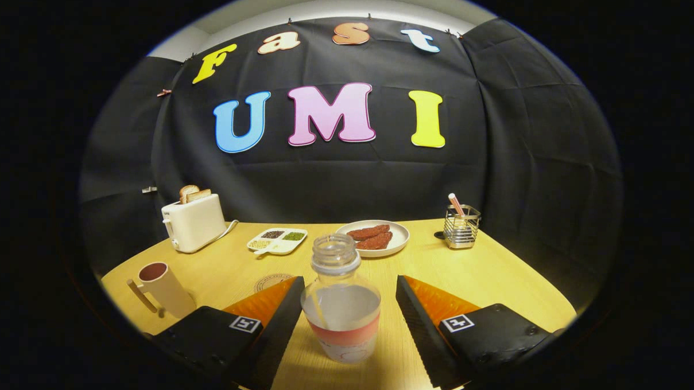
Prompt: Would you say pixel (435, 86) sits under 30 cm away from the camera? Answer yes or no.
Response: No.

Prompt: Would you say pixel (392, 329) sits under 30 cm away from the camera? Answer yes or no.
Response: Yes.

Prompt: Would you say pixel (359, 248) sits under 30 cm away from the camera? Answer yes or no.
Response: No.

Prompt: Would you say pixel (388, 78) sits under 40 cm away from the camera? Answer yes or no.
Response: No.

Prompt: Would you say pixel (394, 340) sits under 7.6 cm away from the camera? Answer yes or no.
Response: No.

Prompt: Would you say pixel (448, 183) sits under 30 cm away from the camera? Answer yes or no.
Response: No.

